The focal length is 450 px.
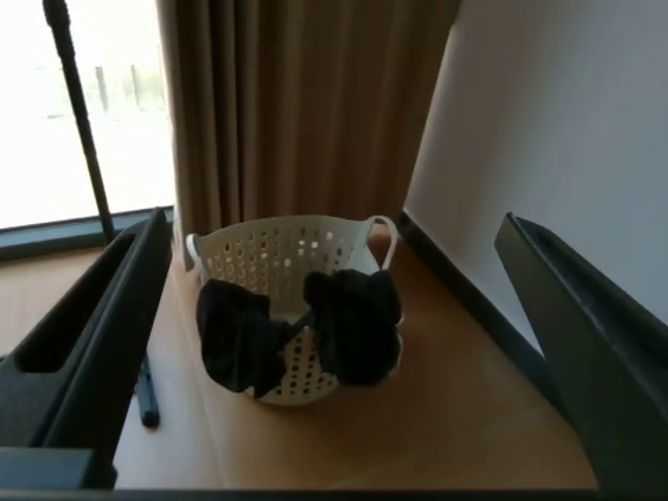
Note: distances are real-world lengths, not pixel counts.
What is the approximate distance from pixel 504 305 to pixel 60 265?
1398 millimetres

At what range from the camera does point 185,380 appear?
113.8cm

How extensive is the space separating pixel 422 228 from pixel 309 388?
79.0 centimetres

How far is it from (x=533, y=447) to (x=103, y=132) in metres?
1.481

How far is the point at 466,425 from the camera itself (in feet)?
3.737

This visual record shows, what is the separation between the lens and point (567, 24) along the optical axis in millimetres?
1034

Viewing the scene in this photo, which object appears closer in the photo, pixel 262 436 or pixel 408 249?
pixel 262 436

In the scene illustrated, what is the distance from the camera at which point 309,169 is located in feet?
4.676

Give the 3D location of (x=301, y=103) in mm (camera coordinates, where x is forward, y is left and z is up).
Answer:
(1277, 93, 417)

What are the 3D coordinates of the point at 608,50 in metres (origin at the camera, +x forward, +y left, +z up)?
(0.974, -0.573, 0.418)

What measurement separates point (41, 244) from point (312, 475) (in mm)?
1116

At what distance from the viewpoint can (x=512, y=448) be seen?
1102 mm

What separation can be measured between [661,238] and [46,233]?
1.684 m

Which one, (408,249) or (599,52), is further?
(408,249)

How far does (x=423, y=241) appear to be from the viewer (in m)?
1.626

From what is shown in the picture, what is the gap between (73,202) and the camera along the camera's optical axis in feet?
4.740

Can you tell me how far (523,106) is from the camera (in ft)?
3.868

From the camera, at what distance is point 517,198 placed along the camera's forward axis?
1.262 meters

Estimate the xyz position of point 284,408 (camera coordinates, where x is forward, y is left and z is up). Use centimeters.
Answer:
(111.6, 12.3, -39.4)

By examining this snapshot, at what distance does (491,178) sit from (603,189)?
316 mm
